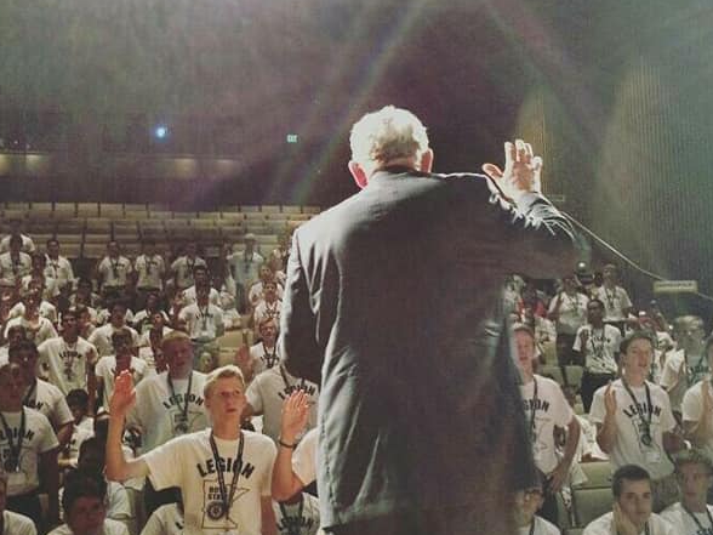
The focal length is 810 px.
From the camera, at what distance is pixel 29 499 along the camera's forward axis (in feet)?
12.1

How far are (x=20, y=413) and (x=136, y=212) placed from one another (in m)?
7.81

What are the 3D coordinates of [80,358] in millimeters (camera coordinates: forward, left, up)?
(5567, 1906, -628)

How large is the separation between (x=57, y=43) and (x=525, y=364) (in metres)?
7.31

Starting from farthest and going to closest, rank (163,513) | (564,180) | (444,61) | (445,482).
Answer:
(444,61), (564,180), (163,513), (445,482)

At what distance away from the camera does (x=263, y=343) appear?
5061 mm

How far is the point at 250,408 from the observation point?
412cm

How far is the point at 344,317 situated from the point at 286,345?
0.50 ft

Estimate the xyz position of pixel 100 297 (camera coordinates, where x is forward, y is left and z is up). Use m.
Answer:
(7.48, 2.38, -0.28)

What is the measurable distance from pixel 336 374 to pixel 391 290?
17cm

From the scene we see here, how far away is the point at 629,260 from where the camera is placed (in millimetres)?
5493

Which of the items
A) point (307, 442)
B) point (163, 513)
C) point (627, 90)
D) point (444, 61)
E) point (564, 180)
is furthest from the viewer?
point (444, 61)

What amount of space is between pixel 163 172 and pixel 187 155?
463 millimetres

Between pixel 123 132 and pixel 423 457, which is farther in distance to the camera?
pixel 123 132

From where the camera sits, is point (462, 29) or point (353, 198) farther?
point (462, 29)

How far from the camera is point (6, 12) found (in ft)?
25.2

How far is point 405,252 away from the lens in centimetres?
133

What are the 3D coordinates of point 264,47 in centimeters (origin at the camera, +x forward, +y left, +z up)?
(977, 111, 265)

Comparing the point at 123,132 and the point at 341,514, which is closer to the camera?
the point at 341,514

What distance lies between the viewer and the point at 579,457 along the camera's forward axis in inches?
169

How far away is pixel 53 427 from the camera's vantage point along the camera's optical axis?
4.10m

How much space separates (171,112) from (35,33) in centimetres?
348

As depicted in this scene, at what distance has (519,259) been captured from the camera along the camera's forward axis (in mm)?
1356
